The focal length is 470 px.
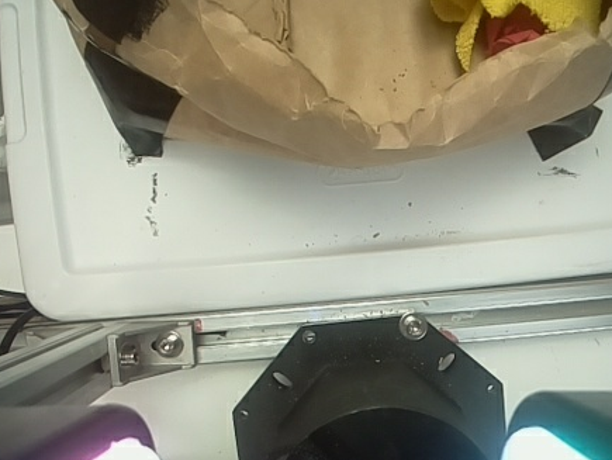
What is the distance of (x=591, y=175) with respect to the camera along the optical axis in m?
0.244

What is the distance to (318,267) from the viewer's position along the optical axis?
9.64 inches

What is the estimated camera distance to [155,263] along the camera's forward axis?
25.0 centimetres

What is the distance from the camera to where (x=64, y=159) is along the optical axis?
0.256 meters

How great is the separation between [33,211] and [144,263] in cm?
7.0

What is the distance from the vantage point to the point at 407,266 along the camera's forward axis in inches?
9.56

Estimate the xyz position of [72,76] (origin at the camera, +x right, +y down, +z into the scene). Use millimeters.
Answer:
(-129, -85, 259)

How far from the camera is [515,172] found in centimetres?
24.6

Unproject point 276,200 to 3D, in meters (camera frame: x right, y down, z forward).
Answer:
(-0.016, -0.016, 0.251)

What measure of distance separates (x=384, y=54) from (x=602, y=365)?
0.206 m

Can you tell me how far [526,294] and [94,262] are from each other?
23.3cm

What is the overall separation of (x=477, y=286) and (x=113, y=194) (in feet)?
0.660

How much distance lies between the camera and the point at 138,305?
0.248 m

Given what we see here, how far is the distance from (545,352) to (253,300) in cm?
15.9

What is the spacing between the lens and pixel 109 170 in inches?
10.04

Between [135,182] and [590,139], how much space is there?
9.68 inches

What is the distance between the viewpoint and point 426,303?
0.792 feet

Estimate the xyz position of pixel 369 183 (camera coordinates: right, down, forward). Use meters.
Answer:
(0.033, -0.025, 0.249)
